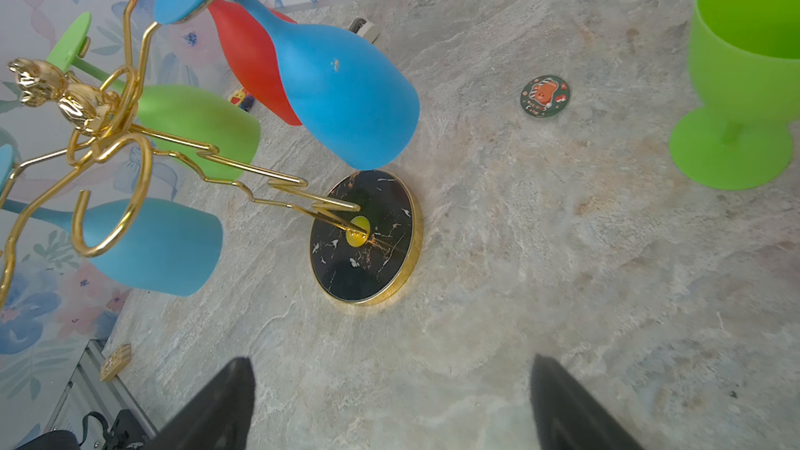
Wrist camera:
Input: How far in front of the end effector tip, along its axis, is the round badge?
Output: Along where the gripper points, the separation between its tips and the round badge is 31.5 centimetres.
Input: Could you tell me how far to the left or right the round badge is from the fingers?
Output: To line the gripper up with the round badge, it needs to move 17.0 centimetres to the right.
